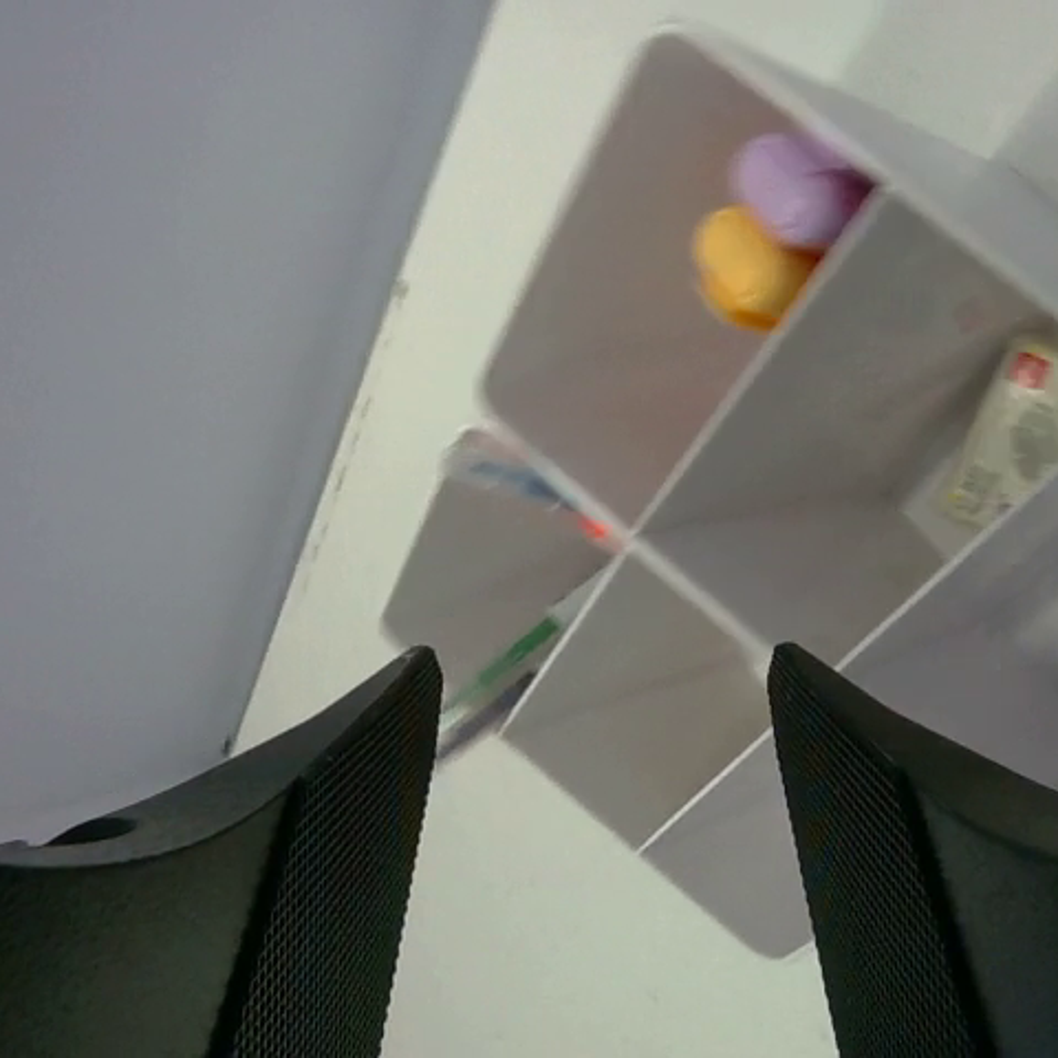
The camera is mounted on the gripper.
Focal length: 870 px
Question: If the lilac highlighter near (794, 181) and the red label near (1028, 373) were packed into a tray keeping their left-to-right order from the photo, which end would the lilac highlighter near (794, 181) go in, right or left?
Answer: left

Question: Which way would a fan aimed from the red label near (1028, 373) at the lilac highlighter near (794, 181) push the air, right or left as seen by the camera?
Answer: left

